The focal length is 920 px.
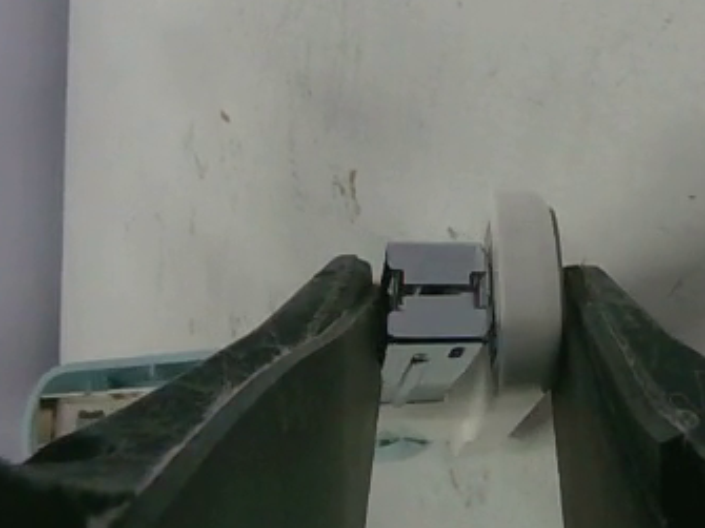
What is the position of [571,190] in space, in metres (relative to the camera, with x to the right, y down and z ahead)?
(0.046, -0.015, 0.187)

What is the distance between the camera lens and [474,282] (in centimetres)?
13.6

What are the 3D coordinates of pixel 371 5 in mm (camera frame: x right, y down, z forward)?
(6, -76, 265)

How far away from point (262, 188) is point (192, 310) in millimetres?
111

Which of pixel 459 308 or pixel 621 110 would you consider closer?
pixel 459 308

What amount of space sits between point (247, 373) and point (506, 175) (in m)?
0.124

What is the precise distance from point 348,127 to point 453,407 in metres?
0.139

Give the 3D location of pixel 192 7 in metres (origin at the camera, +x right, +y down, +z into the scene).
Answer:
(-0.073, -0.119, 0.428)

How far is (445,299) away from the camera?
0.136 m

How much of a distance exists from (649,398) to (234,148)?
312mm

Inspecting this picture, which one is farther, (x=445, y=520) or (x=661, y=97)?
(x=445, y=520)

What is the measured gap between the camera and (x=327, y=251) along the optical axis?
0.992 ft

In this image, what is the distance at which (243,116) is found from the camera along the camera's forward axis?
0.370 m

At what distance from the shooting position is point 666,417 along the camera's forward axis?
3.17 inches

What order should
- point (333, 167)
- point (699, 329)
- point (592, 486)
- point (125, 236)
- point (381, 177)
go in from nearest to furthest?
point (592, 486) → point (699, 329) → point (381, 177) → point (333, 167) → point (125, 236)

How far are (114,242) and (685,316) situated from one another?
1.591ft

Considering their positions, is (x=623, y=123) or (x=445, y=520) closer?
(x=623, y=123)

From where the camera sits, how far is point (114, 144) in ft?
1.933

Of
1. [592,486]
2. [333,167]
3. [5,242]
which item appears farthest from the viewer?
[5,242]

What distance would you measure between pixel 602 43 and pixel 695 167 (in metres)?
0.035

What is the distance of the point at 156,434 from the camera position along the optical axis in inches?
3.22

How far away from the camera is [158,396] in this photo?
0.305 ft

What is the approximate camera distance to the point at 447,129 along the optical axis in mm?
231
